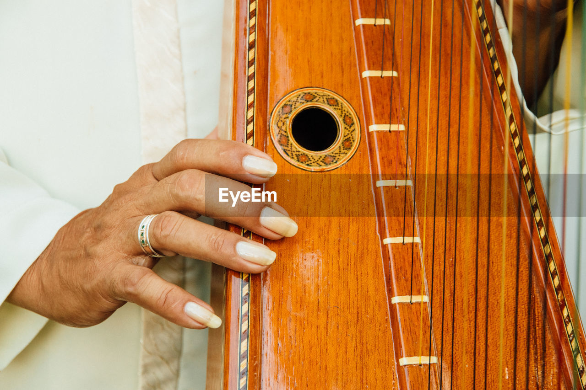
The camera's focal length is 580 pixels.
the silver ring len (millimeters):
21
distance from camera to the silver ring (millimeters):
300
